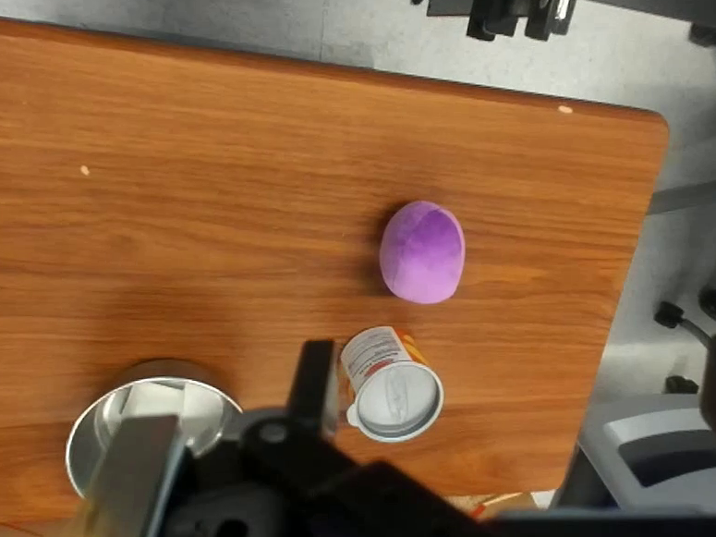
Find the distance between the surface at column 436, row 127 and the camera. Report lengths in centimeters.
45.7 centimeters
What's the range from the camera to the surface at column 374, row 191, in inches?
18.3 inches
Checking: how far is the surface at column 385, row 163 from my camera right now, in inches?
18.1 inches
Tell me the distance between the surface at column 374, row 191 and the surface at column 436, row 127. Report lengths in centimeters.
6.0 centimeters
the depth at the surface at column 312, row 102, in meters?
0.435 meters
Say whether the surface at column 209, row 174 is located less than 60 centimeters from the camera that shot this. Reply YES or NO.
YES
